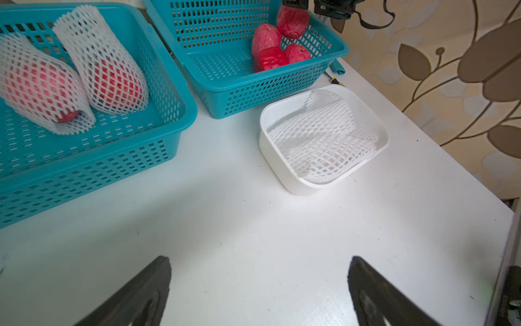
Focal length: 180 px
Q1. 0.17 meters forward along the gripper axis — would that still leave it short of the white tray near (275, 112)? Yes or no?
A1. Yes.

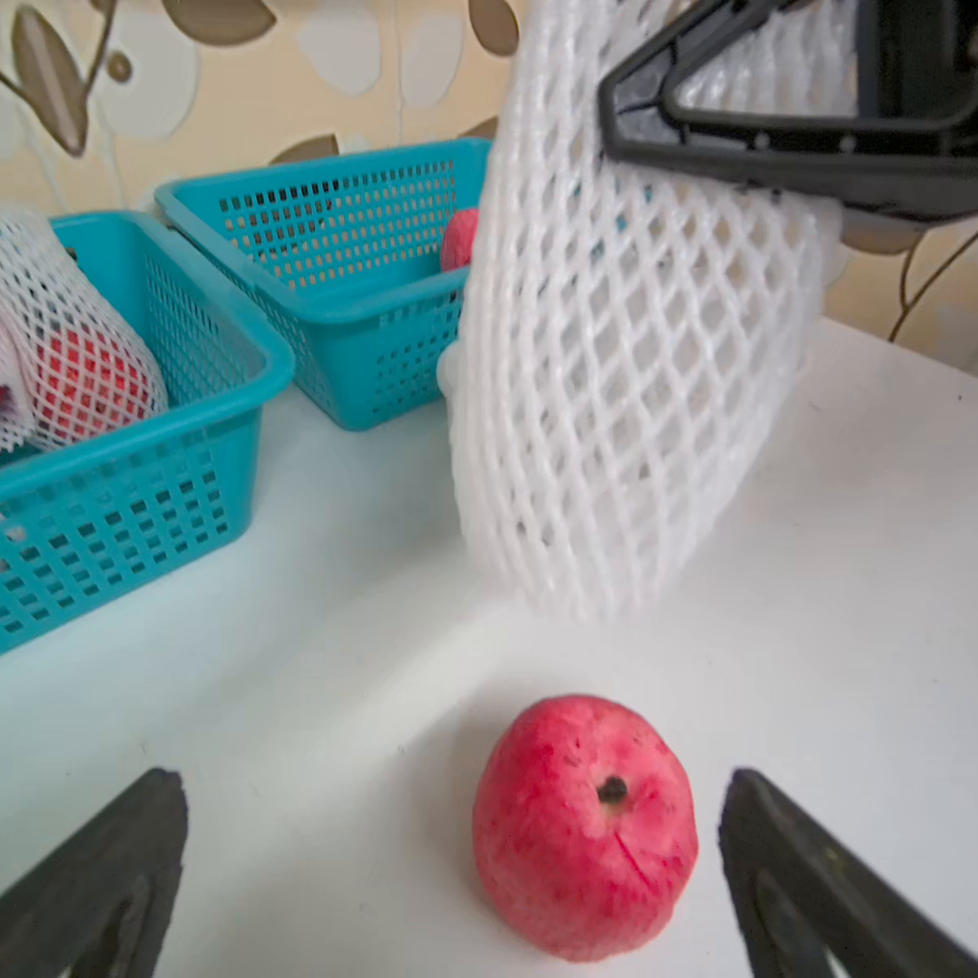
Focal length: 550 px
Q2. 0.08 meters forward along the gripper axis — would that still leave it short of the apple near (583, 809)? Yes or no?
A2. No.

